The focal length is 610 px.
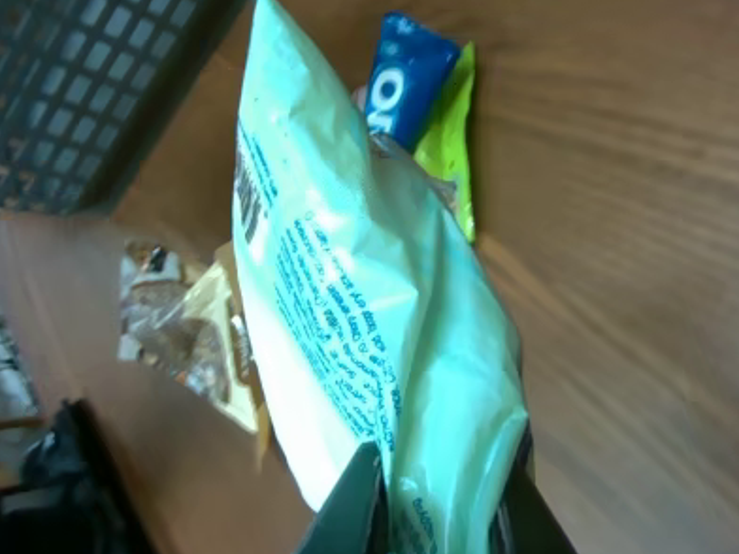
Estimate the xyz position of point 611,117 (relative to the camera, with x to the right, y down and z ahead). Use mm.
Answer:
(142, -94, 343)

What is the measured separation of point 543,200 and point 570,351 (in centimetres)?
9.2

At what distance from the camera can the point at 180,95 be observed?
2.119ft

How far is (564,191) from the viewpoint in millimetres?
354

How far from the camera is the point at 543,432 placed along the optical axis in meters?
0.335

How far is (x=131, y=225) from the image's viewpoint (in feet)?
2.173

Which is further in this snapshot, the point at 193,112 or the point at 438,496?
the point at 193,112

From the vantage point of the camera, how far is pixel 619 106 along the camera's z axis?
0.341 m

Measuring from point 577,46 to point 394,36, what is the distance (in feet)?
0.382

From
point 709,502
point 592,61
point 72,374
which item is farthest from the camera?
point 72,374

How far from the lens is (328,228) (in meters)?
0.094

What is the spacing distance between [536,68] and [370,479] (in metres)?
0.359

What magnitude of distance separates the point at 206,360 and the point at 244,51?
12.09 inches

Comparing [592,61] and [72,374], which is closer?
[592,61]

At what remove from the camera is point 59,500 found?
52.8 centimetres

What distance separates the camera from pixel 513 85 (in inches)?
15.40

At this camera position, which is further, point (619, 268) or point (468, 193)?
point (468, 193)

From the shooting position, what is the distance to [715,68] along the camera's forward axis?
1.013ft

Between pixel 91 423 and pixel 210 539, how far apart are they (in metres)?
0.212

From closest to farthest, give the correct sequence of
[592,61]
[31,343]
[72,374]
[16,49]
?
1. [592,61]
2. [16,49]
3. [72,374]
4. [31,343]

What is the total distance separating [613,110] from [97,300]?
0.555 m

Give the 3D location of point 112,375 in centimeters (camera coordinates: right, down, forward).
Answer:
(-24.8, 9.6, 62.7)

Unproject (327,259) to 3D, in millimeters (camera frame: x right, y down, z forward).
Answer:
(-6, -3, 95)
